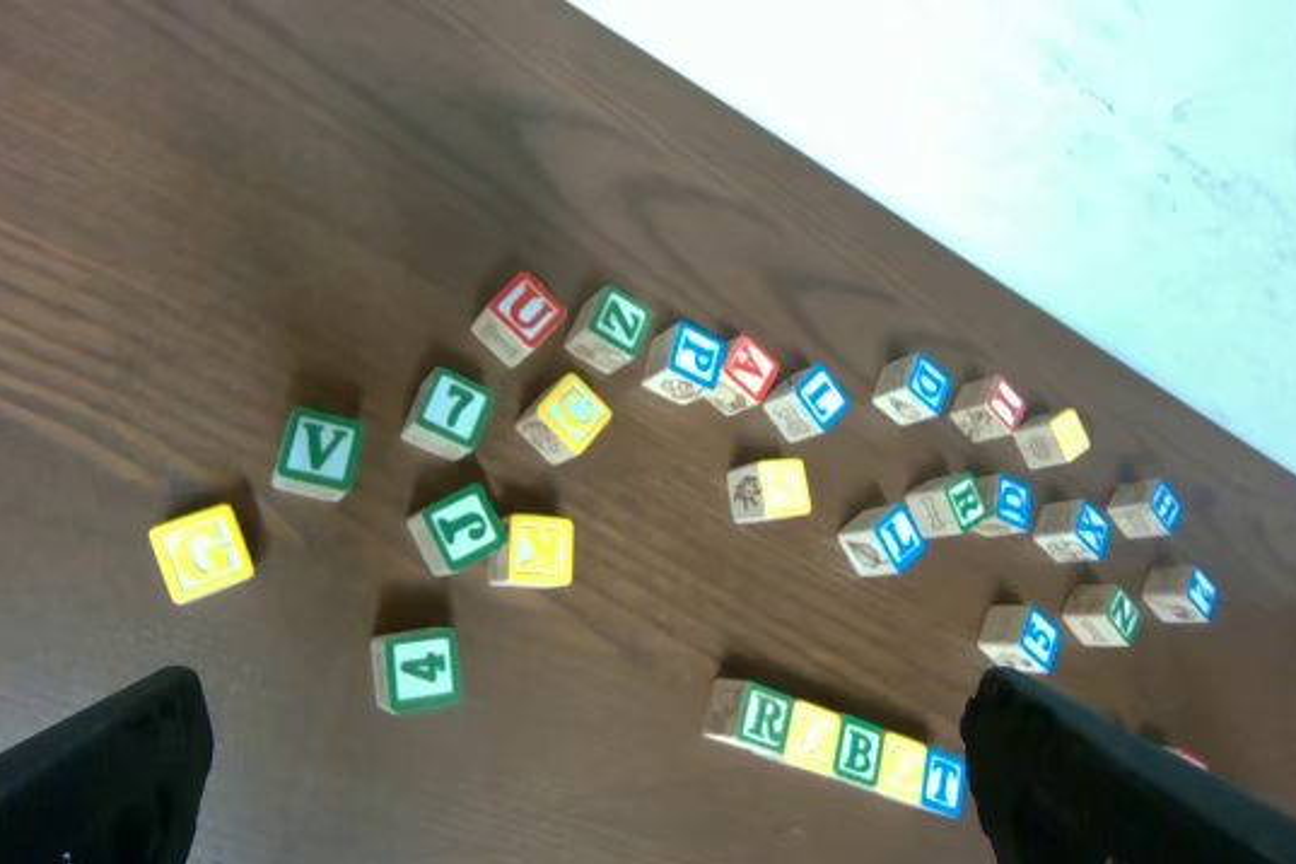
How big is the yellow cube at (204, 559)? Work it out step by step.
Actual size: about 3.2 cm
Opposite edges: (187, 514), (217, 593)
Size in pixels = sqrt((217 - 187)^2 + (593 - 514)^2) = 85 px
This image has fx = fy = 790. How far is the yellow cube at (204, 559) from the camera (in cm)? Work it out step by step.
Distance = focal length * actual size / size in pixels = 790 * 3.2 / 85 = 29.7 cm
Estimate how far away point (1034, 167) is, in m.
0.482
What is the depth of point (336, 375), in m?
0.363
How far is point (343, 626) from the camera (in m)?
0.341
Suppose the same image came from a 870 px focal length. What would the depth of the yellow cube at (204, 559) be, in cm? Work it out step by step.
Distance = focal length * actual size / size in pixels = 870 * 3.2 / 85 = 32.8 cm
